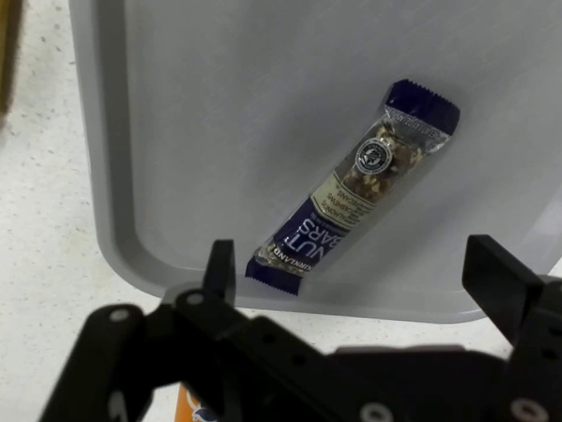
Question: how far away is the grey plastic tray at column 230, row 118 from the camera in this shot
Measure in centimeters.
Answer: Roughly 23.6 cm.

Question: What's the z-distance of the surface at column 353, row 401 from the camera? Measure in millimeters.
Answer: Roughly 72 mm.

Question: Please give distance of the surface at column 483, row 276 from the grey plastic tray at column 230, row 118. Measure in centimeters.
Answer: Roughly 15.0 cm.

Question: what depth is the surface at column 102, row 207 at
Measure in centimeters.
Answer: Roughly 25.1 cm.

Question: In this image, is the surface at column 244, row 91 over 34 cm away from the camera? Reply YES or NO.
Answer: NO.

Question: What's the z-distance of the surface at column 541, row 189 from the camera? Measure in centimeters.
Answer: Roughly 27.6 cm.

